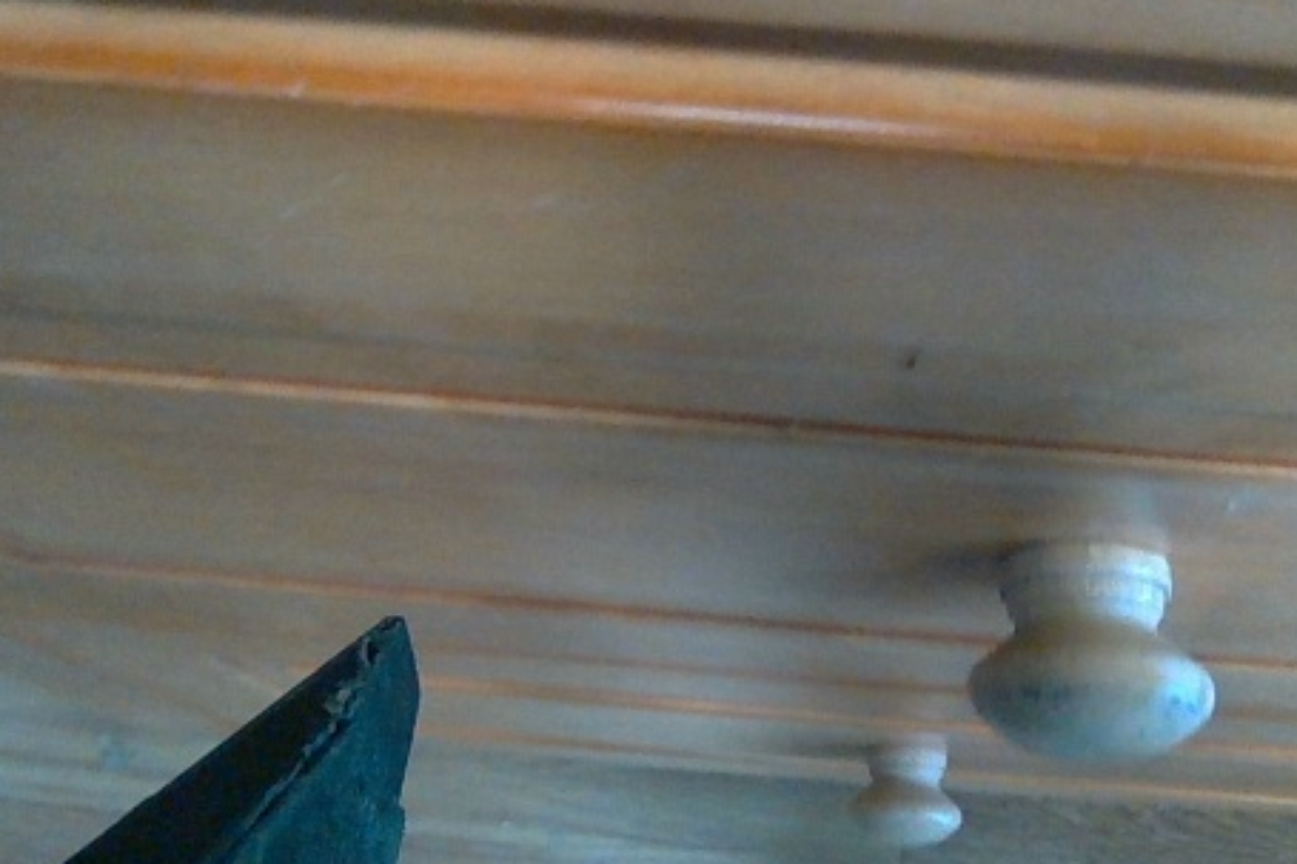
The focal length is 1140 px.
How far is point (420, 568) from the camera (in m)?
0.136
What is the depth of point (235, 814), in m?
0.073
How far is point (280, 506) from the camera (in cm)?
11.6
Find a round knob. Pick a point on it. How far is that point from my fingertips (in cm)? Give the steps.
Where the fingertips would meet: at (857, 648), depth ~ 10.0 cm
Round knob: at (1087, 685), depth ~ 10.8 cm
Ahead = object depth - fingertip depth = 10.8 - 10.0 = 0.8 cm
Right of the fingertips ~ 2.2 cm
Down from the fingertips ~ 0.5 cm
Total distance = sqrt(ahead**2 + right**2 + down**2) = sqrt(0.8**2 + 2.2**2 + 0.5**2) = 2.4 cm
